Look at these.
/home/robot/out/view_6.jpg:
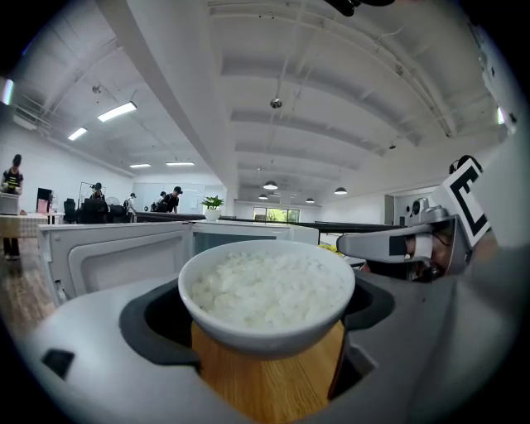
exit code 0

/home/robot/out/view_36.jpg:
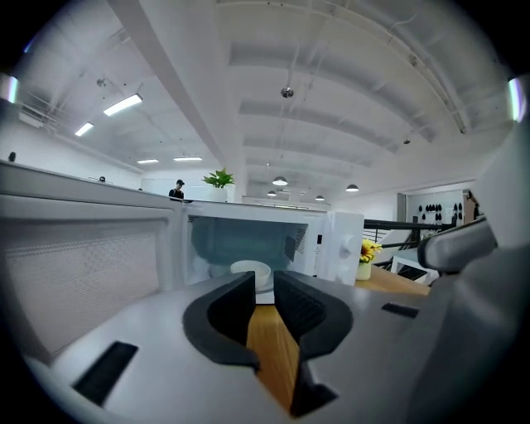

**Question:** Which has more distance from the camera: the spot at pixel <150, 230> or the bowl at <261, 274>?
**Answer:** The bowl at <261, 274> is farther.

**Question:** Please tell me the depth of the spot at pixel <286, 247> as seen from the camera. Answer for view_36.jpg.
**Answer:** Somewhere near 1.5 feet.

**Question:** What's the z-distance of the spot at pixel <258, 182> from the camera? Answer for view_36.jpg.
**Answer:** 20.3 feet or so.

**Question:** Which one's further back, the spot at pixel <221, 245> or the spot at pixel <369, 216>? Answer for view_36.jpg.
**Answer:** the spot at pixel <369, 216>

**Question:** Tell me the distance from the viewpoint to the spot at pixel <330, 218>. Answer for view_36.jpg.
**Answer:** About 0.9 feet from the camera.

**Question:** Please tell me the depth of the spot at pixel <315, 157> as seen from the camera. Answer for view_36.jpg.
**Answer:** Around 14.1 feet.

